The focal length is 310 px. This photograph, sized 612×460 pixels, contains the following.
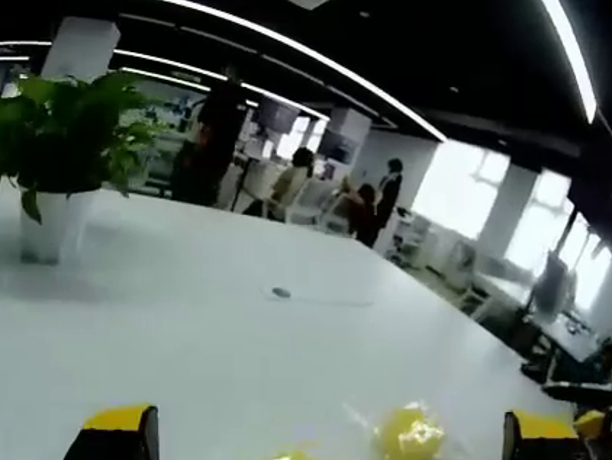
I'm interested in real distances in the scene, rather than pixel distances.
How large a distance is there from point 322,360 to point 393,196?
3498 millimetres

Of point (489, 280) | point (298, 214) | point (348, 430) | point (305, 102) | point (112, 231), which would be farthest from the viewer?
point (305, 102)

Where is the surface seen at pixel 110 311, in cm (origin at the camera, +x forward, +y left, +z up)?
(36.2, 28.1, -10.4)

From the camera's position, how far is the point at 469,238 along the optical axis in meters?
4.822

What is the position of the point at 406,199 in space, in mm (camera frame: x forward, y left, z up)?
(5923, -2005, 640)

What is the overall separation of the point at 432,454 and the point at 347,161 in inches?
159.25

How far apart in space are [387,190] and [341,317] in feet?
10.738

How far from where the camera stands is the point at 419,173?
581.1 cm

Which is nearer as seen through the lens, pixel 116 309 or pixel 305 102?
pixel 116 309

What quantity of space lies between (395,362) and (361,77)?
447.0cm

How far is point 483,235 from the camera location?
461.8 cm

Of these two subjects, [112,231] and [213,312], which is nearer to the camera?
[213,312]

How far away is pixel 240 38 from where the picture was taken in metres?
4.328

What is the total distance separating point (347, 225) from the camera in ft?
11.515

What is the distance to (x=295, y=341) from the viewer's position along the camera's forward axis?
18.51 inches

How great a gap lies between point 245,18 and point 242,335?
4024 millimetres

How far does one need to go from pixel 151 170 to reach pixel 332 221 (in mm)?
2047

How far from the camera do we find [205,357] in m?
0.359

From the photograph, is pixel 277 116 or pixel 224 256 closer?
pixel 224 256

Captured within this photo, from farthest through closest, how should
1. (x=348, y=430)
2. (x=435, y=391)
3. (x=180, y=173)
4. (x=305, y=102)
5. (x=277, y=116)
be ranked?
(x=305, y=102) > (x=277, y=116) > (x=180, y=173) > (x=435, y=391) > (x=348, y=430)

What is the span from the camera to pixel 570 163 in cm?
321.4

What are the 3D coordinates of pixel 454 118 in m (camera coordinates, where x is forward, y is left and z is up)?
(4.399, -2.376, 1.913)

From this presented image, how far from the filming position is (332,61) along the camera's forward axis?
151.95 inches
